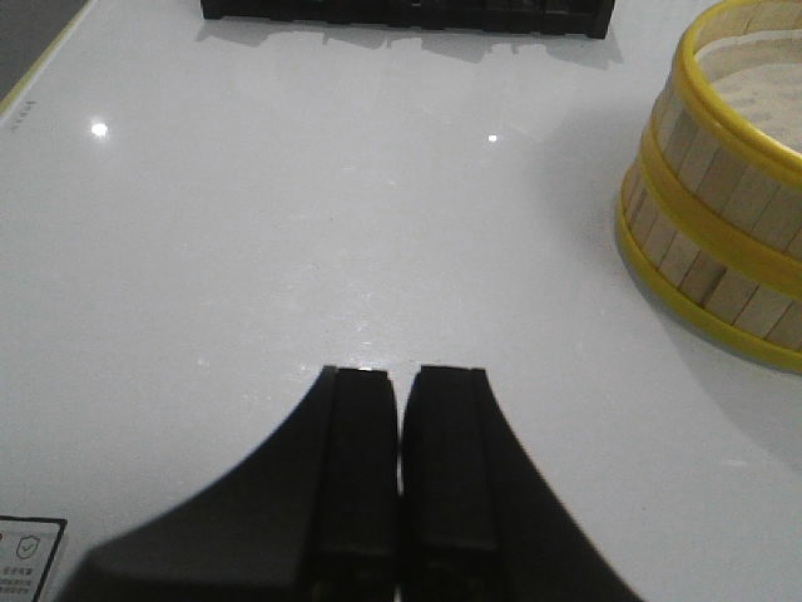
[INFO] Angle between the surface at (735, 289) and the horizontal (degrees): 88
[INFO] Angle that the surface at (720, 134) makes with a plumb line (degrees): 1
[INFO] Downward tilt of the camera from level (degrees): 51
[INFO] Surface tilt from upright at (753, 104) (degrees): 90
